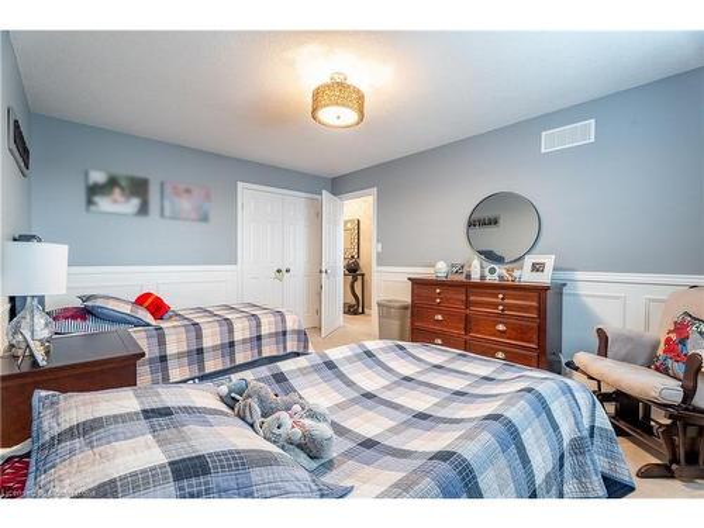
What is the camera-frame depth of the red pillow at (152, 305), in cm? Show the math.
Edges: (139, 294), (166, 315)
Real size across the view ≈ 29.4 cm
Size in the image = sqrt((166 - 139)^2 + (315 - 294)^2) = 34 px
Focal length ≈ 320 px
Distance = focal length * real size / size in the image = 320 * 29.4 / 34 = 276.7 cm
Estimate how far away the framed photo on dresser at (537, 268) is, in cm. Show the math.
Edges: (522, 268), (553, 268)
Real size across the view ≈ 28.0 cm
Size in the image = 553 - 522 = 31 px
Distance = focal length * real size / size in the image = 320 * 28.0 / 31 = 289.0 cm
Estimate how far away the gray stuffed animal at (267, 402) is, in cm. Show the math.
Edges: (218, 386), (302, 412)
Real size across the view ≈ 26.7 cm
Size in the image = sqrt((302 - 218)^2 + (412 - 386)^2) = 88 px
Distance = focal length * real size / size in the image = 320 * 26.7 / 88 = 97.1 cm
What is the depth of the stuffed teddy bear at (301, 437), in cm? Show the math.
Edges: (263, 418), (325, 461)
Real size across the view ≈ 20.1 cm
Size in the image = sqrt((325 - 263)^2 + (461 - 418)^2) = 75 px
Distance = focal length * real size / size in the image = 320 * 20.1 / 75 = 85.8 cm
